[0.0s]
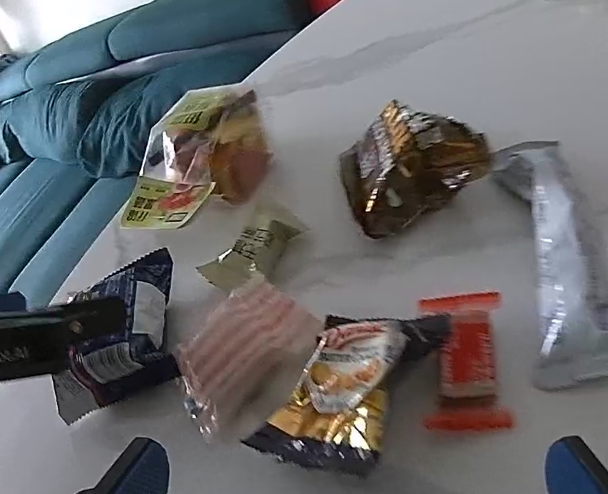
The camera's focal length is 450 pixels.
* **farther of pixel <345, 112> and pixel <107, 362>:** pixel <345, 112>
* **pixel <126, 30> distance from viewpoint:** 46.9 inches
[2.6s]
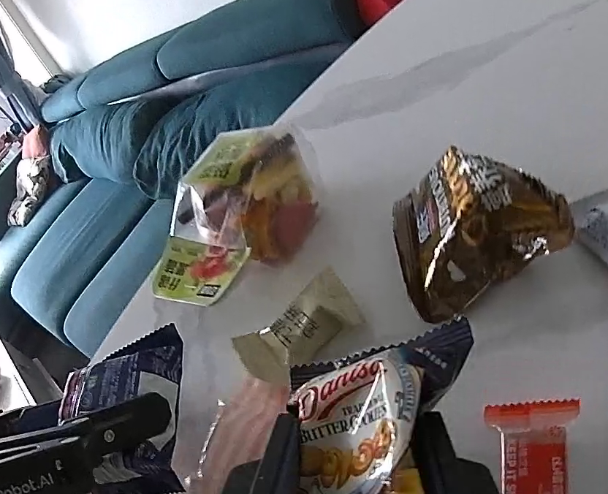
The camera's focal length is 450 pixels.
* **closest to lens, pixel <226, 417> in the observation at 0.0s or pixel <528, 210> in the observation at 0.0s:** pixel <226, 417> in the observation at 0.0s
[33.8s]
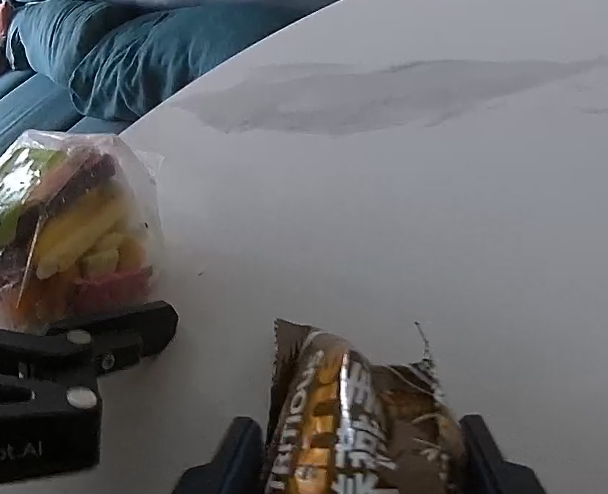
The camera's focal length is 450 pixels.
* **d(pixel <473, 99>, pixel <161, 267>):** 7.1 inches
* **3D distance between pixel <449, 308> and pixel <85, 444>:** 4.7 inches
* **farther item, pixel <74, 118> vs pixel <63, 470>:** pixel <74, 118>
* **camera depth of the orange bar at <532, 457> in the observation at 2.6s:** 4.9 inches
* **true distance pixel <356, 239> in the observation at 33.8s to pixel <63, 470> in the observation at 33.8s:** 5.0 inches
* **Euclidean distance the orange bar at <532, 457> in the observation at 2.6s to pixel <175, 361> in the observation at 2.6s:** 6.5 inches
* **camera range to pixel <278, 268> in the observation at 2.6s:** 10.7 inches
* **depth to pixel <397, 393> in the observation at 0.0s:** 7.2 inches
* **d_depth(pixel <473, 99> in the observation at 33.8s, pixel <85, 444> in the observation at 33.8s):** 5.5 inches
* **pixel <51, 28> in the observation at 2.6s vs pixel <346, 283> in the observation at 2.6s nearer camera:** pixel <346, 283> in the observation at 2.6s
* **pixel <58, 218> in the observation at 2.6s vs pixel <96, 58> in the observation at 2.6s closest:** pixel <58, 218> in the observation at 2.6s
